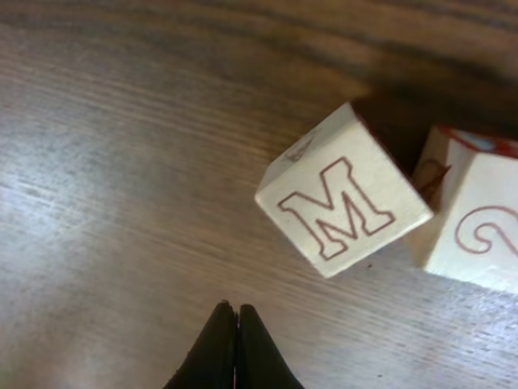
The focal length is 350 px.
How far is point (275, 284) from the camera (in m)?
0.130
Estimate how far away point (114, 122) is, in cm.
12.1
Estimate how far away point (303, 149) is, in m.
0.088
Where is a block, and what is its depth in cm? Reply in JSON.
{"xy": [338, 198], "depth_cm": 8.1}
